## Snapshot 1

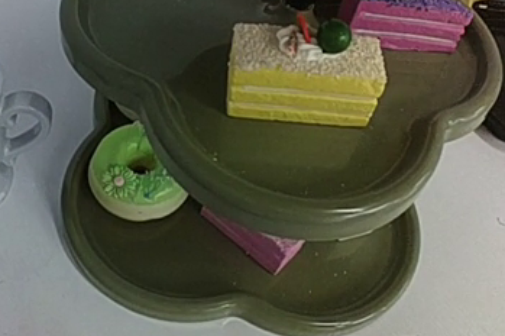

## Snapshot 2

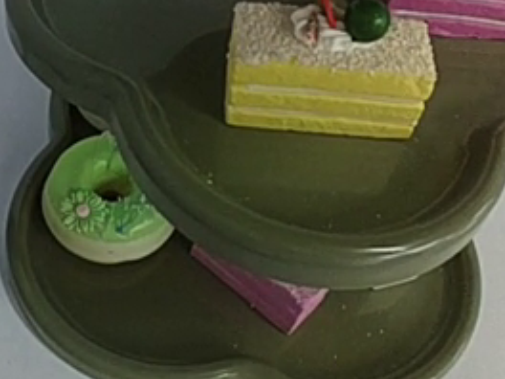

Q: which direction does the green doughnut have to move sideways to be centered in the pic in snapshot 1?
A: Right
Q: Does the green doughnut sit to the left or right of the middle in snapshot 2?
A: Left
